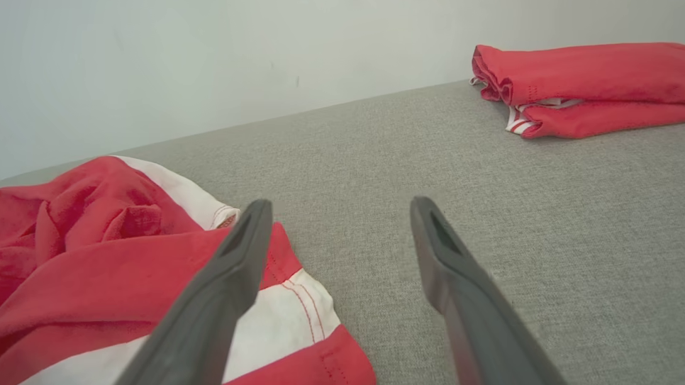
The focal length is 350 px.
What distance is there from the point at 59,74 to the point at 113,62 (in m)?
0.106

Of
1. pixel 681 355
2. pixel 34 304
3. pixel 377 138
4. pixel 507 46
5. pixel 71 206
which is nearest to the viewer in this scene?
pixel 681 355

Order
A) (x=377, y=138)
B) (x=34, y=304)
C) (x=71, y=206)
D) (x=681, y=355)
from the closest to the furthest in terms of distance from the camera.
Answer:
(x=681, y=355)
(x=34, y=304)
(x=71, y=206)
(x=377, y=138)

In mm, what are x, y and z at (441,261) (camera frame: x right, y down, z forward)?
(23, 16, 82)

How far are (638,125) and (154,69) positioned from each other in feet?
2.194

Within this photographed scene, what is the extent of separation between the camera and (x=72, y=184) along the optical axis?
26.7 centimetres

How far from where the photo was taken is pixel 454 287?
75 mm

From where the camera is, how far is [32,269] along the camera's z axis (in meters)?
0.223

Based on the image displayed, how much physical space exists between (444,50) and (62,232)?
559mm

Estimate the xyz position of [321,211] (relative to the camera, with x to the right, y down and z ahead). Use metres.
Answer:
(-0.015, 0.014, 0.250)

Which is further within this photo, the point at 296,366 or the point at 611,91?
the point at 611,91

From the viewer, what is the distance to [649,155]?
9.04 inches

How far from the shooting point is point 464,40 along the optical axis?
0.568 metres

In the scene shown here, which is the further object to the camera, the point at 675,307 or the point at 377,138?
the point at 377,138

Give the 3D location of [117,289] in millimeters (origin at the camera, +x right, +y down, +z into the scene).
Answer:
(-112, 48, 174)

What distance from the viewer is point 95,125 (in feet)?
2.170

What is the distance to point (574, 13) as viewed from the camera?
538 millimetres

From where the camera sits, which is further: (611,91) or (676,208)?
(611,91)

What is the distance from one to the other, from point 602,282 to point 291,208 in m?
0.194

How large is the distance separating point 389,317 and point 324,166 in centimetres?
15.8

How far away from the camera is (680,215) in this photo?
0.186 m

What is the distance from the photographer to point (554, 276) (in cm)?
17.2

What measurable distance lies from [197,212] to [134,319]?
0.325 feet
